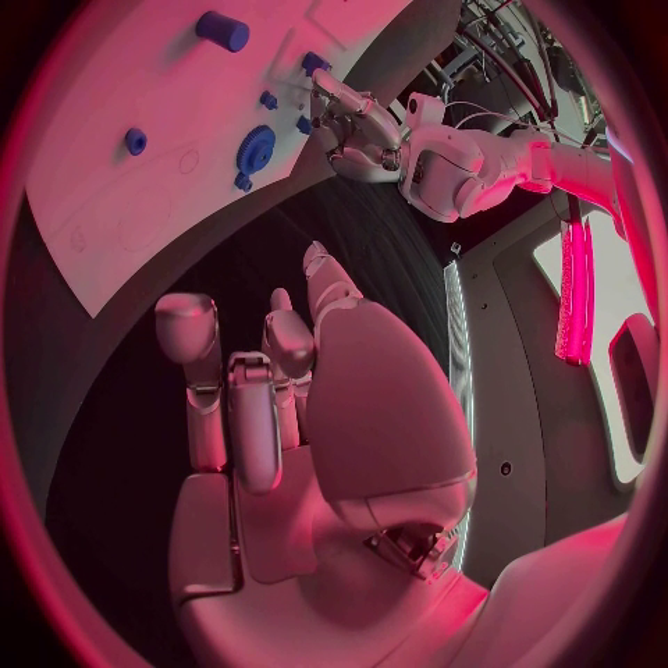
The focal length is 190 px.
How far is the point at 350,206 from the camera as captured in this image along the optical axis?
44.01 inches

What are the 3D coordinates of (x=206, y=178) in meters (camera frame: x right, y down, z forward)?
(-0.142, -0.144, 0.163)

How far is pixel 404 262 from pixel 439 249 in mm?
1479

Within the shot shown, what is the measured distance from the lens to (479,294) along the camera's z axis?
5.240 feet

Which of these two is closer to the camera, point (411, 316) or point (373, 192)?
point (411, 316)

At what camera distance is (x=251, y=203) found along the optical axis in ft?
1.05

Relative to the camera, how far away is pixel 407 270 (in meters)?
1.40

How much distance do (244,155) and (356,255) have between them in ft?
2.85

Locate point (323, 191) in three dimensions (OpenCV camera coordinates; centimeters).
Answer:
(-2.9, -66.3, 97.6)

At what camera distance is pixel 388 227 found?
4.794ft

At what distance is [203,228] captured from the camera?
0.24 m

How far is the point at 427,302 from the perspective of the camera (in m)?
1.52

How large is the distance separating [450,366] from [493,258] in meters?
1.38

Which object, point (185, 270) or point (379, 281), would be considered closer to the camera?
point (185, 270)

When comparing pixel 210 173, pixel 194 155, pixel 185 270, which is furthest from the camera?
pixel 185 270

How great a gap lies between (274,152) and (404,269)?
1.33 m

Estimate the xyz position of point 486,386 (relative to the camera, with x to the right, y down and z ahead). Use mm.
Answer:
(1155, 311, 1063)

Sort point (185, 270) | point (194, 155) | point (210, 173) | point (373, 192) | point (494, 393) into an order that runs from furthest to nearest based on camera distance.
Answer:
point (373, 192) → point (494, 393) → point (185, 270) → point (210, 173) → point (194, 155)

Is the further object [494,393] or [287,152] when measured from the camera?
[494,393]

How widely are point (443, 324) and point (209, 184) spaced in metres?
1.95

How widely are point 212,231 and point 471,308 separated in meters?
2.14

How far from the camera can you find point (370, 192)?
1.48 m

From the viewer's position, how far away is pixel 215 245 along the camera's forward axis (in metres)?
0.30
